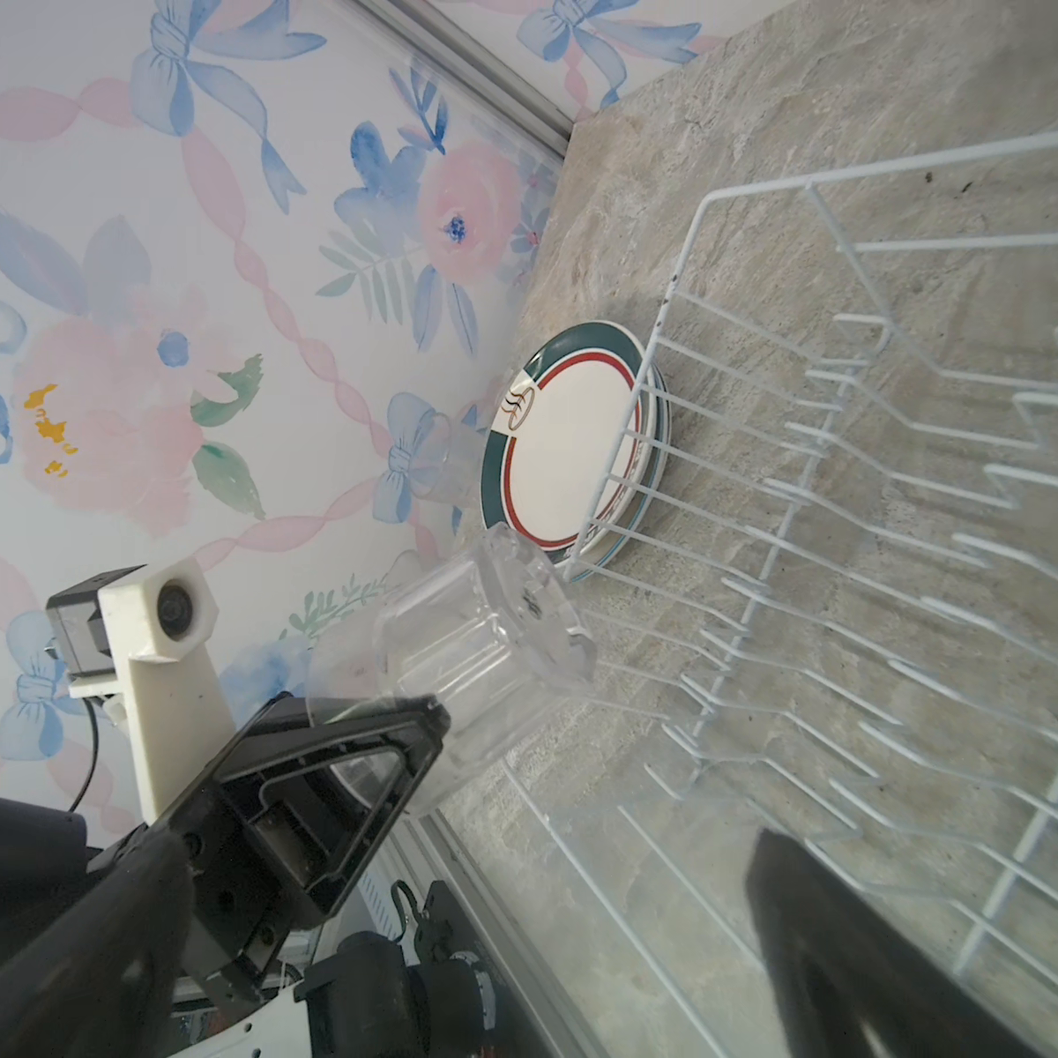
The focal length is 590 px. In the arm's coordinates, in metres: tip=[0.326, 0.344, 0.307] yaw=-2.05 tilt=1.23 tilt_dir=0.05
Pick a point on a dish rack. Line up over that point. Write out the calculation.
Dish rack: at (977, 611)
Spot straight below the gripper: (1019, 859)
Gap right in the image: about 0.013 m, after correcting for the viewing angle (in raw pixels, the point is left of the landing spot)
Gap up in the image: about 0.097 m
Image right, in the arm's axes = (cos(yaw), sin(yaw)) = (cos(-2.05), sin(-2.05)) = (-0.461, -0.887)
Image up, in the arm's axes = (-sin(yaw), cos(yaw)) = (0.887, -0.461)
Move = gap right * image right + gap up * image up = 0.013 * (-0.461, -0.887) + 0.097 * (0.887, -0.461) = (0.080, -0.056) m
New position = tip + move = (0.326, 0.344) + (0.080, -0.056) = (0.406, 0.288) m
Distance to move = sqrt(0.080^2 + (-0.056)^2) = 0.098 m
Lined up before the move (within 0.02 m)? 0.098 >= 0.02, so no
